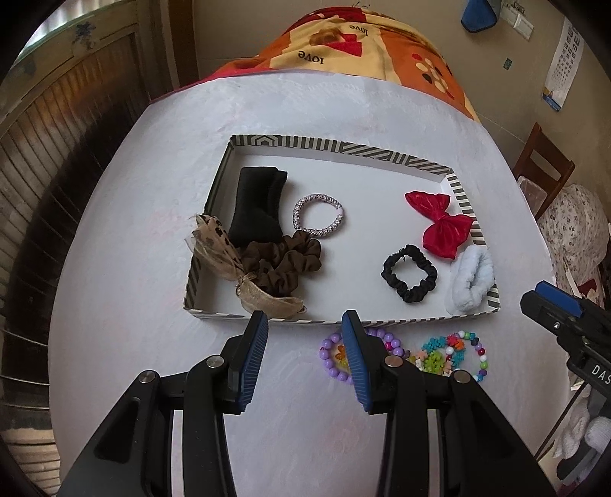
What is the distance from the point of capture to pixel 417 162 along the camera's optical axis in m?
0.294

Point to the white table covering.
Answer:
(126, 306)

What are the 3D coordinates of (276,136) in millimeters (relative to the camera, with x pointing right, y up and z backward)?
(-37, 152, -270)

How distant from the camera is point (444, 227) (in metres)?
0.257

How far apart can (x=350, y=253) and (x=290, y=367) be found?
0.130 metres

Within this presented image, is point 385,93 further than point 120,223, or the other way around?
point 385,93

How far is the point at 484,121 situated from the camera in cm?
59.4

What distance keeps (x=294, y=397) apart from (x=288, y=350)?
44mm

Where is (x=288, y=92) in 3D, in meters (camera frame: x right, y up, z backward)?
(-0.029, 0.273, -0.323)

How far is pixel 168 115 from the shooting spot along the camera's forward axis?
309mm

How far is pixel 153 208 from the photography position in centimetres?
24.2

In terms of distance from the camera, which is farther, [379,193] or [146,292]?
[379,193]

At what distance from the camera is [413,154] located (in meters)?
0.340

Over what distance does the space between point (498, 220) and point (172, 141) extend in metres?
0.570

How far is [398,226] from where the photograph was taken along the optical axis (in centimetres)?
27.0

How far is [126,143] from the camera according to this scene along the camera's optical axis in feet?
0.940

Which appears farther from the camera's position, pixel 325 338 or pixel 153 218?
pixel 153 218

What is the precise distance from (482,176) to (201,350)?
54.5cm
